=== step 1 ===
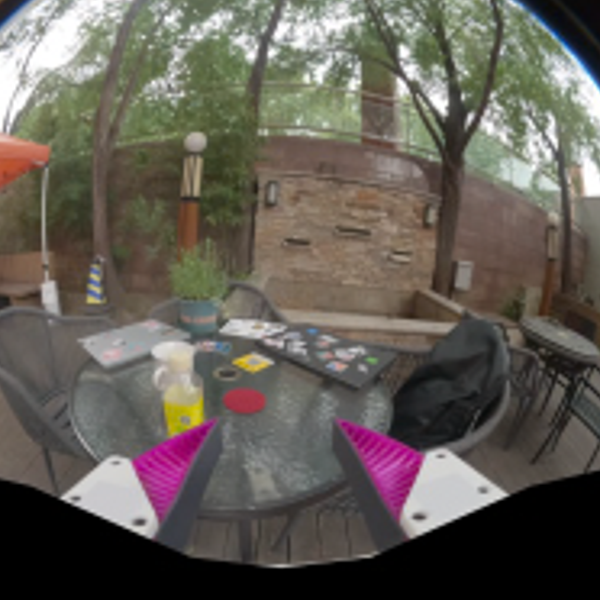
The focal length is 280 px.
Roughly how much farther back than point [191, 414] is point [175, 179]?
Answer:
2.60 m.
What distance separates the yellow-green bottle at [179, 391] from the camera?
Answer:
0.36 m.
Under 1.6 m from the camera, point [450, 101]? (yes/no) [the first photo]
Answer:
No.
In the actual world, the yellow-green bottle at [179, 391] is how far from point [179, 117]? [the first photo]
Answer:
3.59 m.
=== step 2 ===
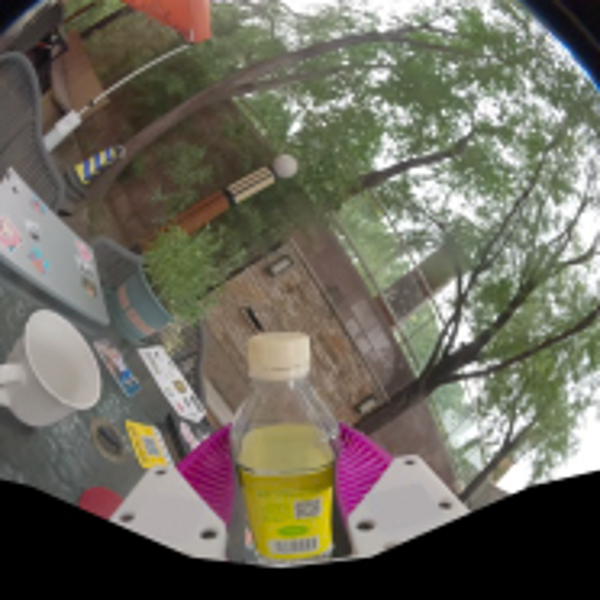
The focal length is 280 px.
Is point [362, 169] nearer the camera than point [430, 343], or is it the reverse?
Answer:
Point [362, 169].
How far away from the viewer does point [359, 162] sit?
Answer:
3.09 m.
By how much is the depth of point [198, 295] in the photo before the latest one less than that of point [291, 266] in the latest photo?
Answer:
2.46 m.
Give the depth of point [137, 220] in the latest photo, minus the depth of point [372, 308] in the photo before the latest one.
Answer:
-1.04 m.
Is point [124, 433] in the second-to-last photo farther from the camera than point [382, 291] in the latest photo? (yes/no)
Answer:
No.
